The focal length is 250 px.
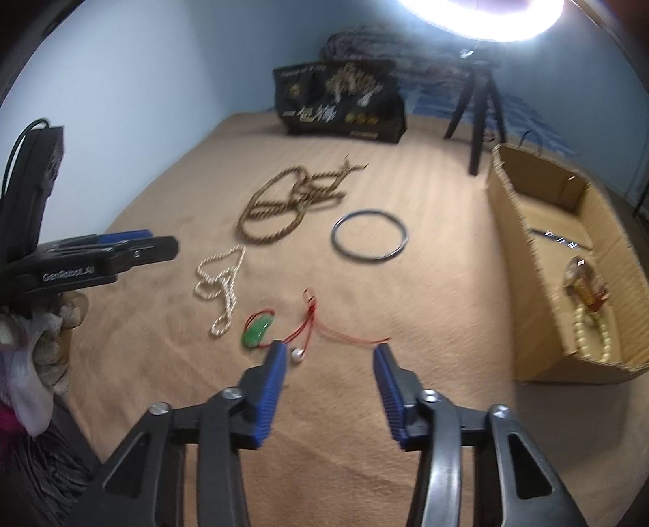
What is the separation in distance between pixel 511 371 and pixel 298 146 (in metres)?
0.424

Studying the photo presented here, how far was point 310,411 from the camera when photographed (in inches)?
5.81

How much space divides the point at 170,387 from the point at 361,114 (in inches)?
16.99

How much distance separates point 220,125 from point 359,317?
2.108ft

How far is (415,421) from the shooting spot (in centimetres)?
6.7

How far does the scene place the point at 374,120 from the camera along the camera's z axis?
1.074ft

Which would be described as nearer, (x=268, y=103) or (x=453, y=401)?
(x=453, y=401)

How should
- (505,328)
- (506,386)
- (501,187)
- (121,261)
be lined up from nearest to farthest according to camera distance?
(121,261) < (506,386) < (505,328) < (501,187)

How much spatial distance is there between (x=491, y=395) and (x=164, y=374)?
0.851 ft

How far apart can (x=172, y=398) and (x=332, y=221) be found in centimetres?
22.3

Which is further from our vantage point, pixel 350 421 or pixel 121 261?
pixel 350 421

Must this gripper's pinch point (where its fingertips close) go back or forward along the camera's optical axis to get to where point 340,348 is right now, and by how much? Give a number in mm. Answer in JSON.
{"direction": "forward", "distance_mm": 41}

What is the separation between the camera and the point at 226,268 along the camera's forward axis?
0.232m

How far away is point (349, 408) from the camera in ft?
0.477

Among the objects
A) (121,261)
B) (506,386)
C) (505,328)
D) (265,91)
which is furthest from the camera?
(265,91)

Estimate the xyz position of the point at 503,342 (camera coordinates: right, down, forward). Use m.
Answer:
(0.134, 0.046, 0.150)

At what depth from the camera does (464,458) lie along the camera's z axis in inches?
4.38

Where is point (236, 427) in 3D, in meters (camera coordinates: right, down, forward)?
(-0.027, 0.044, 0.063)

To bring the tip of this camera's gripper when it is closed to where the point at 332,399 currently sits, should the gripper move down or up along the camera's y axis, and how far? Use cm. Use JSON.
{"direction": "down", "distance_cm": 4.1}

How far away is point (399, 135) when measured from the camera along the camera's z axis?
0.346 m

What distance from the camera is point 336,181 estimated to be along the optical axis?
0.287 meters

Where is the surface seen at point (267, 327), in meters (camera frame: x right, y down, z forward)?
(-0.046, 0.036, 0.187)

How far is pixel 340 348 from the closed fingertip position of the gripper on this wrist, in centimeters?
4.3

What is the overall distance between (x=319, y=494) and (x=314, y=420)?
0.053m

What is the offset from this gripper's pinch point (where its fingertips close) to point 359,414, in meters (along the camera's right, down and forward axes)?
(0.020, 0.048, 0.013)

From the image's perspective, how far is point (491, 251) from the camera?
0.199 m

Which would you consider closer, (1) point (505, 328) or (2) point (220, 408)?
(2) point (220, 408)
